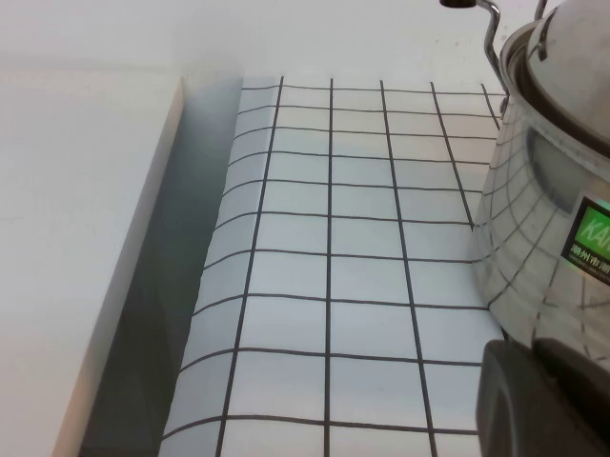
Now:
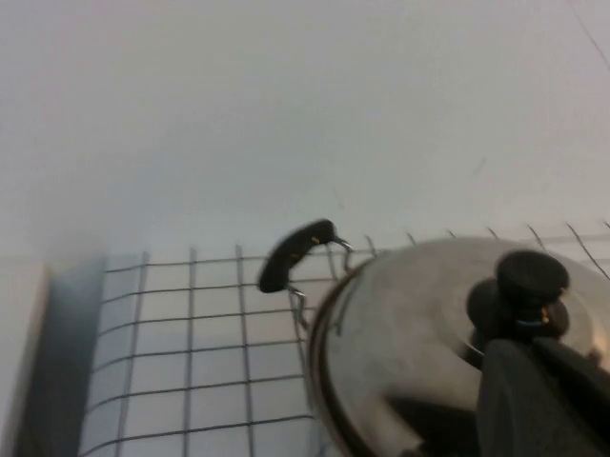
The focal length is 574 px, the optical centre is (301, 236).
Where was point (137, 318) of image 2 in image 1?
[274, 124]
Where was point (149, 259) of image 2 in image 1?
[285, 81]
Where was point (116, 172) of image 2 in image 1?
out of view
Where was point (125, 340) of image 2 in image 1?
[262, 139]
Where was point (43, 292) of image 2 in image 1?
[177, 104]
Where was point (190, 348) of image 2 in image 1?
[330, 154]
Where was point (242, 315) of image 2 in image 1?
[386, 135]
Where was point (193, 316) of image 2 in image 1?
[332, 130]
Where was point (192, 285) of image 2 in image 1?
[330, 105]
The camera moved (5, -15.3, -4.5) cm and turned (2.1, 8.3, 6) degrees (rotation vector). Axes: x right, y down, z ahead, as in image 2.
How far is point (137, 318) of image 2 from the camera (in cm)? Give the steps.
Same point in image 1: (274, 124)
Lens distortion: small
Without the rotation = (274, 124) rotated by (-2.1, -8.3, -6) degrees = (179, 152)
Disparity in y = 152 - 318 = -166 px
Pixels from centre = 152 - 236 = -84 px
Depth = (focal length × move down - pixels from centre × move ahead) / disparity = (574 × (-15.3) - (-84) × (-4.5)) / (-166) = (-8782.2 - 378) / (-166) = -9160.2 / (-166) = 55.2 cm
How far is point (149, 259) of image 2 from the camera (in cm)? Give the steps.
Same point in image 1: (285, 81)
Lens distortion: small
Without the rotation = (285, 81) rotated by (-2.1, -8.3, -6) degrees = (186, 108)
Disparity in y = 108 - 259 = -151 px
Pixels from centre = 108 - 236 = -128 px
Depth = (focal length × move down - pixels from centre × move ahead) / disparity = (574 × (-15.3) - (-128) × (-4.5)) / (-151) = (-8782.2 - 576) / (-151) = -9358.2 / (-151) = 62.0 cm
